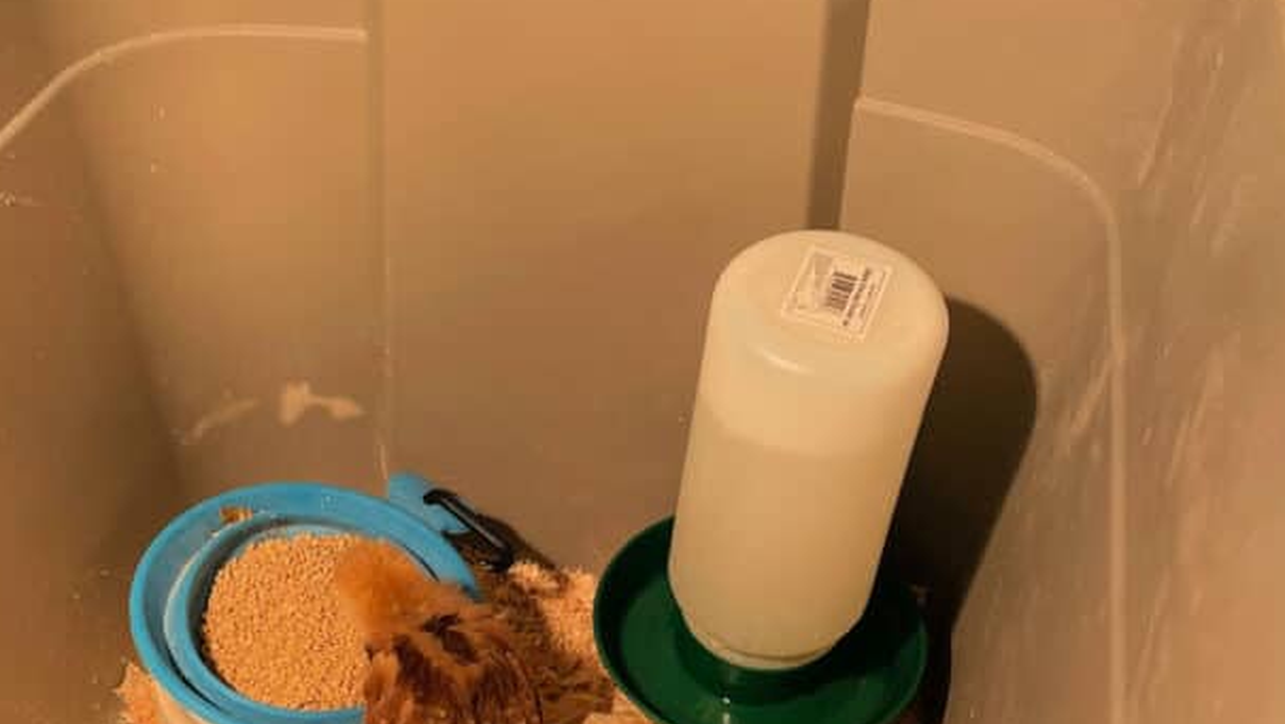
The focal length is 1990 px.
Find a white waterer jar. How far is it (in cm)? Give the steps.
Location: (798, 441)
Edge pixels: (747, 667), (852, 237)
Size in the image = √((852 - 747)² + (667 - 237)²) = 443 px
Physical size ≈ 14.7 cm
Depth = focal length · physical size / size in the image = 1990 · 14.7 / 443 = 66.0 cm
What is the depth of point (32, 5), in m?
0.691
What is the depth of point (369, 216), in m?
0.766
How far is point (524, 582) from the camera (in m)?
0.856
